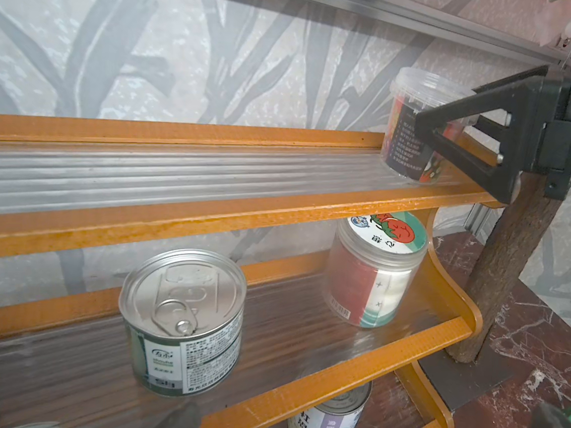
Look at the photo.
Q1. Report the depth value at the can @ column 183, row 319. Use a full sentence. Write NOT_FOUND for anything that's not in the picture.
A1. The camera sees the can @ column 183, row 319 at a depth of 0.228 meters.

